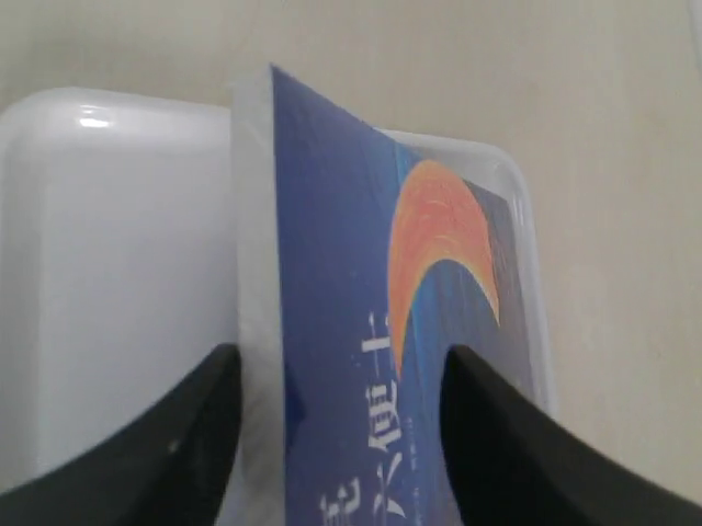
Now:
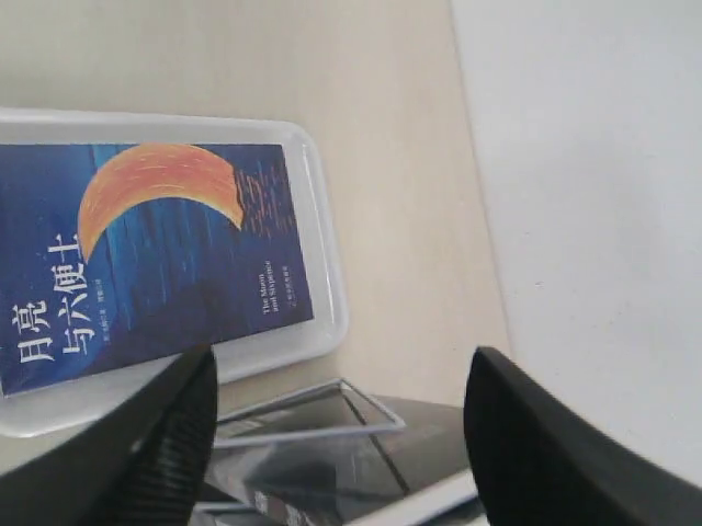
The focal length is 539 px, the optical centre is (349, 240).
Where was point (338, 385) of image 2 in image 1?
out of view
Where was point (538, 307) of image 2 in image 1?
out of view
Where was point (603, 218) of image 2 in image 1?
out of view
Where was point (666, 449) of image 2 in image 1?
out of view
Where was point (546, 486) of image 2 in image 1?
on the gripper
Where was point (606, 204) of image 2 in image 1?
out of view
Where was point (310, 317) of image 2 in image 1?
hidden
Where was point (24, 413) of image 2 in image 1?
out of view
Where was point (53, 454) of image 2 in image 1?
on the gripper
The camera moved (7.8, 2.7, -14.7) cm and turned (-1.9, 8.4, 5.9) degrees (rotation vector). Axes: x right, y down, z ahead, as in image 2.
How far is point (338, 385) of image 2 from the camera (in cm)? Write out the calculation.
In image 1: out of view, so can't triangulate
Depth by eye ~ 43.7 cm
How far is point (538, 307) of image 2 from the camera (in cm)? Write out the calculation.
In image 1: out of view, so can't triangulate
Depth by eye ~ 55.4 cm
